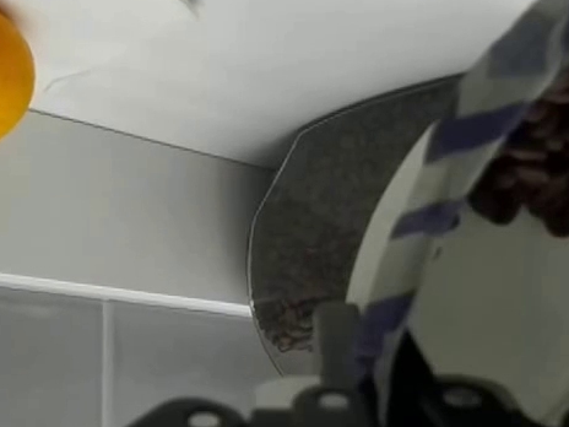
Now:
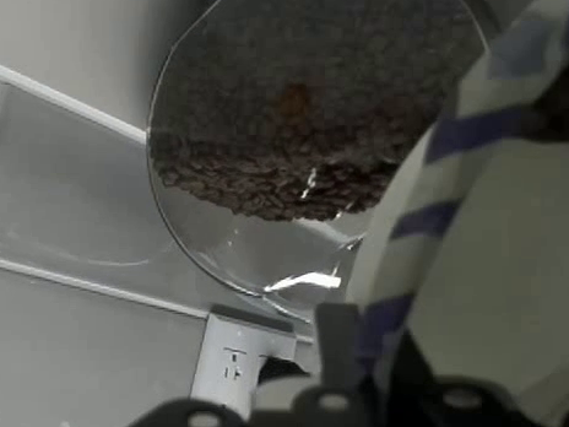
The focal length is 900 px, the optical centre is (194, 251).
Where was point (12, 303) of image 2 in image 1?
out of view
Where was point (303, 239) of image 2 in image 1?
hidden
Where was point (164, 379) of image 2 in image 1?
out of view
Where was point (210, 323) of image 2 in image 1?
out of view
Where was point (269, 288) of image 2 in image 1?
hidden
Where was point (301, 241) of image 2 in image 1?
hidden
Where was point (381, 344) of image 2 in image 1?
on the gripper
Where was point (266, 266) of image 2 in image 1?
hidden
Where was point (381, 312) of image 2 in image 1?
on the gripper
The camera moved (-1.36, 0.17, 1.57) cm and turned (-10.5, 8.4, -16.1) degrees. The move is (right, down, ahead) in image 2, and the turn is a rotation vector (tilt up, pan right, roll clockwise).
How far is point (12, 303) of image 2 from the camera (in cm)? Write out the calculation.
Match in image 1: out of view, so can't triangulate
Estimated depth: about 53.0 cm
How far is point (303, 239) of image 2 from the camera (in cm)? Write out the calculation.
Match in image 1: hidden, so can't triangulate
Estimated depth: about 52.1 cm
